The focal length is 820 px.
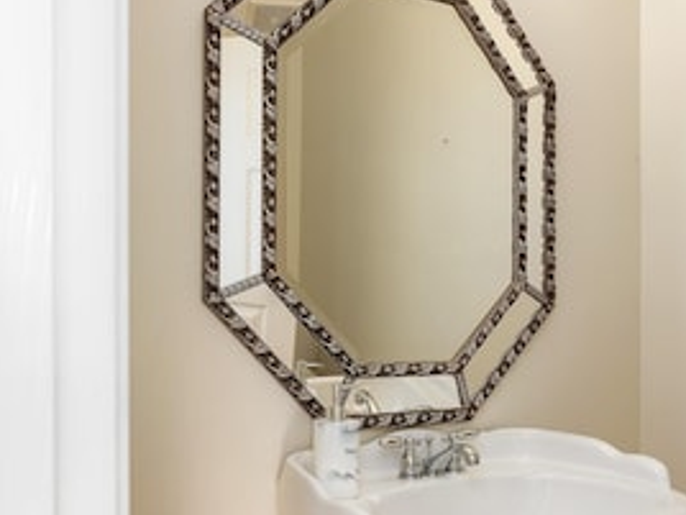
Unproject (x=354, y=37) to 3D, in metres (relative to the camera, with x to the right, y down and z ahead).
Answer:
(0.02, -0.41, 1.58)

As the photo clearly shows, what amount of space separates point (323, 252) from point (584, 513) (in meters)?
0.69

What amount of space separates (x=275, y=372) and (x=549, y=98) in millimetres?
860

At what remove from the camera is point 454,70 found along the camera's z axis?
1.72m

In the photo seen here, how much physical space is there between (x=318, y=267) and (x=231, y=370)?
0.82 feet

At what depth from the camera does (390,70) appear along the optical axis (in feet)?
5.36

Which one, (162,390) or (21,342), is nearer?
(21,342)

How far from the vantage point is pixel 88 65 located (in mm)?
513

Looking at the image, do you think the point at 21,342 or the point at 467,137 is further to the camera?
the point at 467,137

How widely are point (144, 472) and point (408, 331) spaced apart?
0.58 m

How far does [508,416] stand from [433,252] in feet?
1.25

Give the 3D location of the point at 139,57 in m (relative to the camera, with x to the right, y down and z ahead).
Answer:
(-0.32, -0.31, 1.33)

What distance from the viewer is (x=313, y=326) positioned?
4.84 ft

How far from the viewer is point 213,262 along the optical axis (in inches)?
54.1

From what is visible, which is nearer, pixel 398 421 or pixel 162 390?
pixel 162 390

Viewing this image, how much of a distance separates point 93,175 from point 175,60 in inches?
35.7

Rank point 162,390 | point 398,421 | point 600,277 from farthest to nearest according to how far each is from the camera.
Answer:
point 600,277 → point 398,421 → point 162,390

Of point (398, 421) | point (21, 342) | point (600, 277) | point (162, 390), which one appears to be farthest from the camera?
point (600, 277)

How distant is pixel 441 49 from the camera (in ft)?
5.59

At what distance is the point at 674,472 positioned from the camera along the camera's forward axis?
183 centimetres

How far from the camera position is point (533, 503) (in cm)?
154

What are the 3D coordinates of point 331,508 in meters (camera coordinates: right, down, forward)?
(-0.02, 0.39, 1.25)

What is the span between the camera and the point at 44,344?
1.61 feet
